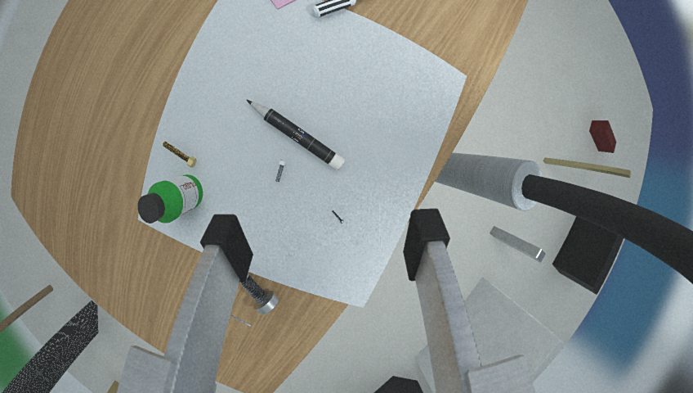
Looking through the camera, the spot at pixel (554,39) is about 1283 mm away.
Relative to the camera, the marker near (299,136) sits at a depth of 286 mm.
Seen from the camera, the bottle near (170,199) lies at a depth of 220 mm.
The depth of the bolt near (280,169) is 301 mm.
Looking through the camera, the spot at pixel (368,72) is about 298 mm away.
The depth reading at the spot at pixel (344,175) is 321 mm.
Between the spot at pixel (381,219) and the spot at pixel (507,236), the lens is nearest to the spot at pixel (381,219).
